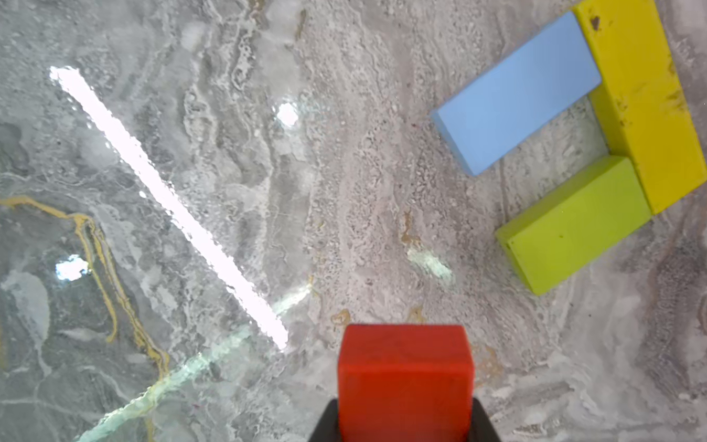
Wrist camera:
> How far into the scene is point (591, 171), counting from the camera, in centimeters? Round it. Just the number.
14
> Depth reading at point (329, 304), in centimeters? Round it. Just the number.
16
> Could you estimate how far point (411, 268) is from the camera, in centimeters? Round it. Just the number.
16
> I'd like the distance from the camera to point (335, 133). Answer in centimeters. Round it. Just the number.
14
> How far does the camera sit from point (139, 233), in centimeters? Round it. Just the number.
15
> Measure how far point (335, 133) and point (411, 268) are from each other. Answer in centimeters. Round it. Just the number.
6
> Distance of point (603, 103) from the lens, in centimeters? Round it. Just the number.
13
